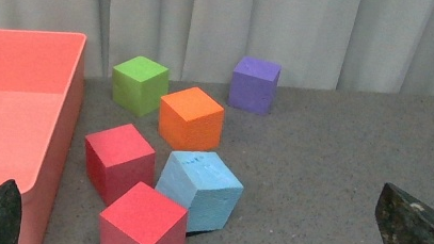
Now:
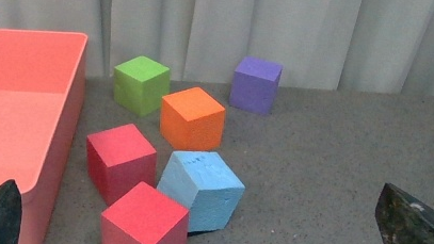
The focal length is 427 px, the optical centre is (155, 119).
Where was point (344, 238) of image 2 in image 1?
[343, 237]
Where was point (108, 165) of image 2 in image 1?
[106, 165]
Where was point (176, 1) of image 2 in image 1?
[175, 1]
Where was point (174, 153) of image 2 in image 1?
[172, 154]
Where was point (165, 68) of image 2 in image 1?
[164, 68]
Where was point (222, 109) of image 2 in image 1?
[220, 109]
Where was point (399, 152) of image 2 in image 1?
[397, 152]
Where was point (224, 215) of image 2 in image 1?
[223, 215]
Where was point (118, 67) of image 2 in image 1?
[117, 67]
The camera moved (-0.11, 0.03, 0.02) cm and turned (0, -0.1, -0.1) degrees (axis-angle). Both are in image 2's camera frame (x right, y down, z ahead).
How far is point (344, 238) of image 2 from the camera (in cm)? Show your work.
Same point in image 1: (343, 237)
Lens distortion: small
Without the rotation = (343, 237) rotated by (0, 0.1, 0.1) degrees = (344, 237)
Parallax in y = 237 - 238 = -1 px, too small to triangulate
Estimated depth ≈ 45.3 cm
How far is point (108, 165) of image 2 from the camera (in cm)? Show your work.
Same point in image 1: (106, 165)
Lens distortion: small
Without the rotation = (106, 165) rotated by (0, 0.1, 0.1) degrees = (107, 165)
Parallax in x = 107 - 108 = -1 px, too small to triangulate
Estimated depth ≈ 44.2 cm
